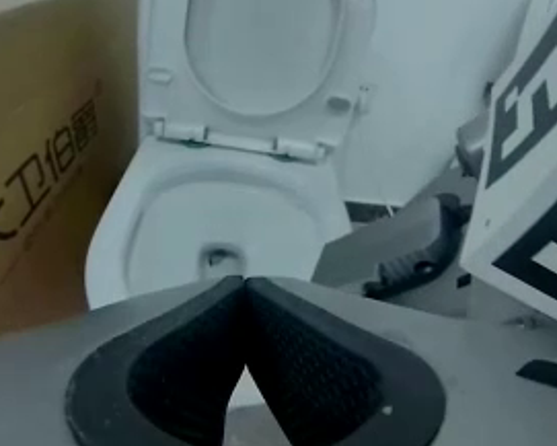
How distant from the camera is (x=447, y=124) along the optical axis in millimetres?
862

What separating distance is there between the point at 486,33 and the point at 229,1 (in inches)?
28.57

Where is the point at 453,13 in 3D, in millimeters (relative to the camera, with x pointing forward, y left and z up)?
(626, -469, 493)

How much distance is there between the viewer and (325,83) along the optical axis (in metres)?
0.47

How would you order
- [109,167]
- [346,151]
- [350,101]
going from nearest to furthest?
[350,101] < [109,167] < [346,151]

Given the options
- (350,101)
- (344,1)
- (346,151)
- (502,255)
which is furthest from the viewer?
(346,151)

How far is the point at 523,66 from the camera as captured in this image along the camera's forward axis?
3.83 inches

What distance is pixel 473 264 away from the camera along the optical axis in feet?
0.30

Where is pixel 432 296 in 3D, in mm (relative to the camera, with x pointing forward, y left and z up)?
(155, -75, -39)

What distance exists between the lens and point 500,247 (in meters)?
0.08

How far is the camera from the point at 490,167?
10.0 centimetres

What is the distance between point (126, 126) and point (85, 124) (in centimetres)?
20.1

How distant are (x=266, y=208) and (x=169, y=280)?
220 mm

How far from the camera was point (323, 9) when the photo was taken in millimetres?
404

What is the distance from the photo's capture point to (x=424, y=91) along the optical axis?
0.78 meters

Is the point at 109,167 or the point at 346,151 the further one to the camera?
the point at 346,151

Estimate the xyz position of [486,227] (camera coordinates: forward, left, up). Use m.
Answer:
(0.087, -0.061, -0.004)

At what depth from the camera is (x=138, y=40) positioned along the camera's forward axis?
0.58 meters

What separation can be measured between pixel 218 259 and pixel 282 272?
0.20 metres

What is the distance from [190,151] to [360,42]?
0.35 m

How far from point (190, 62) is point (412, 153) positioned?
748 mm

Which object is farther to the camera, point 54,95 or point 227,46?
point 227,46

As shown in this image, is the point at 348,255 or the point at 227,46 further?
the point at 227,46
